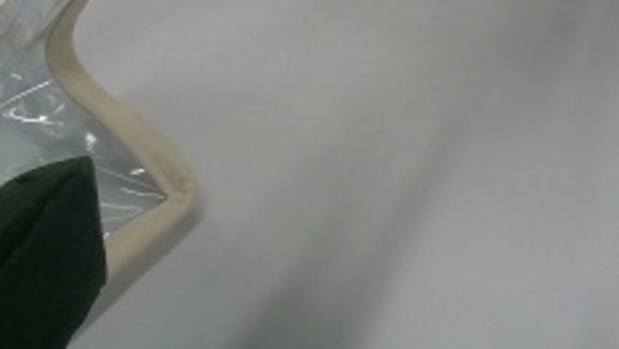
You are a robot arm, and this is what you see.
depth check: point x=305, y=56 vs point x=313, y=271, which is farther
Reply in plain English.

Ranking point x=305, y=56 and point x=313, y=271 by depth, the farther comes out as point x=305, y=56.

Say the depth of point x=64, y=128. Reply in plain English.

From where the picture was taken, point x=64, y=128 is about 0.200 m away.

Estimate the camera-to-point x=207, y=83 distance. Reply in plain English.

Seen from the camera, point x=207, y=83 lies at a depth of 0.227 m.

